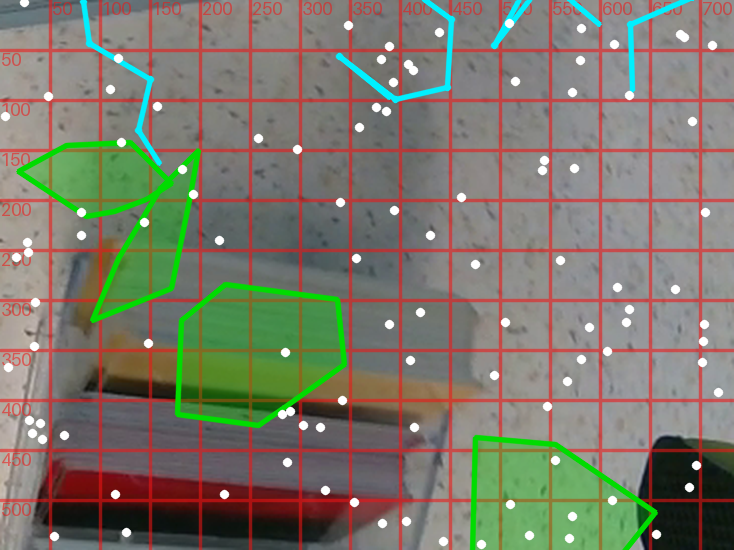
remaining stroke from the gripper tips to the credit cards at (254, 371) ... 2.6 in
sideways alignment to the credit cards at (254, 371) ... 0.1 in to the left
